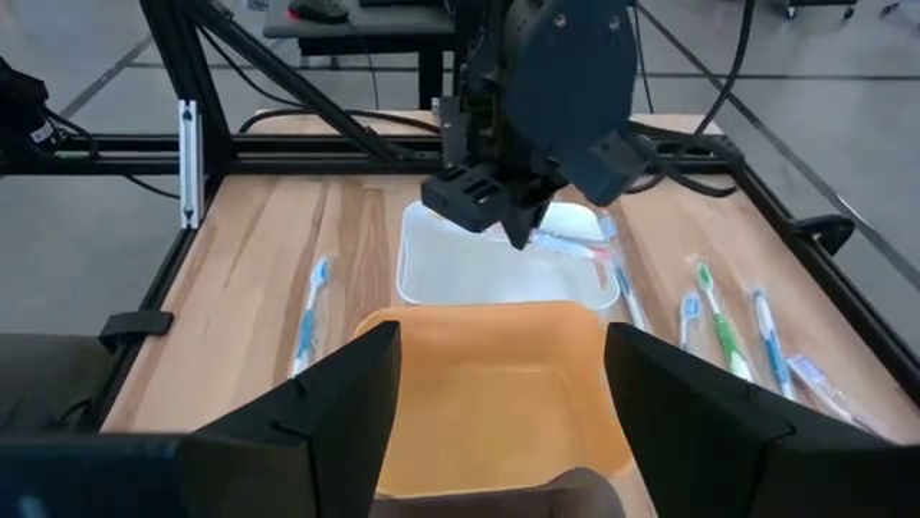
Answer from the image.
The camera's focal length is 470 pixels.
the white tray at 430,274 separation from fingertips (millimetres): 401
